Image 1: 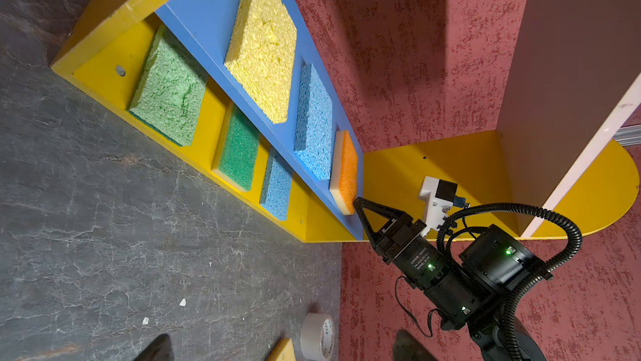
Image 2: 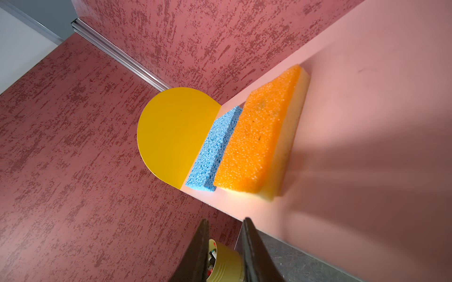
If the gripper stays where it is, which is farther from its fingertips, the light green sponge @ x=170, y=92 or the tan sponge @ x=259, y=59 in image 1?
light green sponge
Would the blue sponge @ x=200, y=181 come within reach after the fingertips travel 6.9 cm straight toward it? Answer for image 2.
no
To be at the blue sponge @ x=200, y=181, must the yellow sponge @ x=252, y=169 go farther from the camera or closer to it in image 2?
farther
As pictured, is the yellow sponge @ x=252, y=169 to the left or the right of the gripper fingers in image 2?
right
